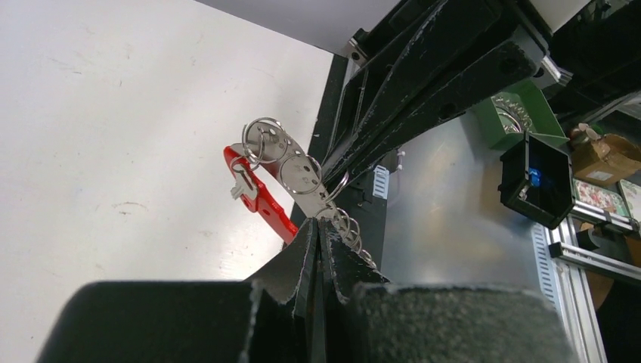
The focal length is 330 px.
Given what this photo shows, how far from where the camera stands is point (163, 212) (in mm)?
478

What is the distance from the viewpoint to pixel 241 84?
633mm

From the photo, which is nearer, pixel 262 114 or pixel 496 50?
pixel 496 50

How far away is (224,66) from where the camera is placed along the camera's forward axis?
642 millimetres

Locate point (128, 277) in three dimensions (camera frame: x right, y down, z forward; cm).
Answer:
(-25.9, 12.1, 42.7)

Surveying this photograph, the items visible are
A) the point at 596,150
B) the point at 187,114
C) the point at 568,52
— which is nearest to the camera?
the point at 187,114

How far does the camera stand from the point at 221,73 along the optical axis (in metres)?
0.631

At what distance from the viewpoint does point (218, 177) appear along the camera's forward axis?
530 millimetres

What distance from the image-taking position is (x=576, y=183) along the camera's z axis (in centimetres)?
218.8

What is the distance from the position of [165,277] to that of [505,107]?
2.785ft

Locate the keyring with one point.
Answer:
(299, 172)

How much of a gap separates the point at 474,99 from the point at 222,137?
48.2 centimetres

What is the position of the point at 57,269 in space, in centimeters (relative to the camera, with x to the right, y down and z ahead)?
(-33.7, 10.7, 40.7)

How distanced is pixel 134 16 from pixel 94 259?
484 mm

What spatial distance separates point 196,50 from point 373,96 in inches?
22.54

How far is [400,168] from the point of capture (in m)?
0.647

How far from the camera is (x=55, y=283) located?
0.400 m

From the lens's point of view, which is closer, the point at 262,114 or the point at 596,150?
the point at 262,114
